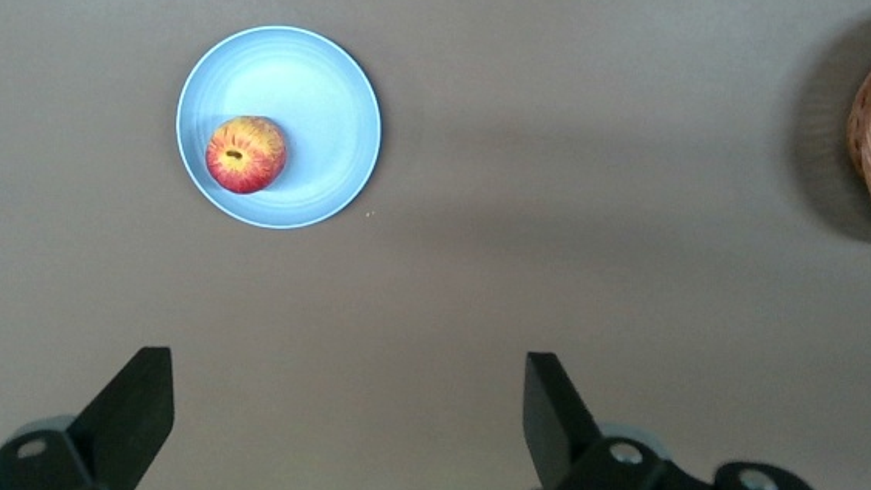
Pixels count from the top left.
Question: Advance the TCP 0.7 meters along its approach direction: would it remain short of the apple seen at column 244, row 155? Return a boolean.
Answer: false

Question: Give me the in-plane correction for aiming the gripper at the apple seen at column 244, row 155.
Answer: left by 0.122 meters and up by 0.032 meters

